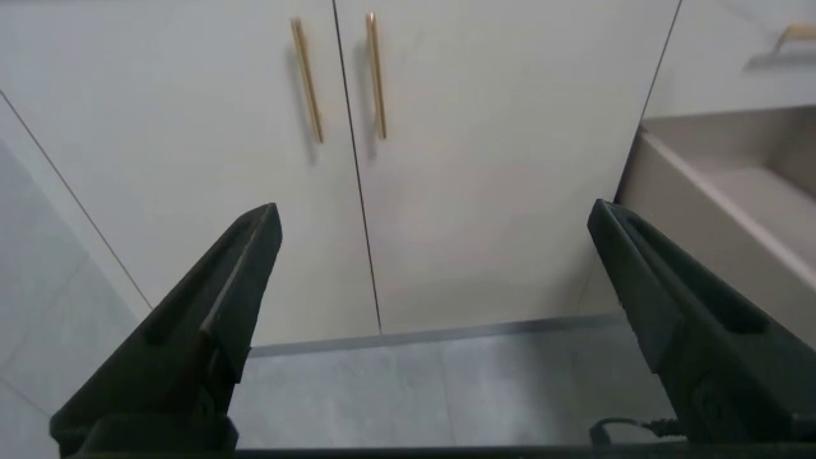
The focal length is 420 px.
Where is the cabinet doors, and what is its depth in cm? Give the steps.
Location: (344, 152)
Edge pixels: (63, 181), (353, 151)
Span in the image = sqrt((353 - 63)^2 + (181 - 151)^2) = 292 px
Physical span: about 39.1 cm
Distance = focal length * physical span / span in the image = 420 * 39.1 / 292 = 56.2 cm
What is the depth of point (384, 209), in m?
0.643
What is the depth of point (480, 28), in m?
0.486
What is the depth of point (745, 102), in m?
0.584
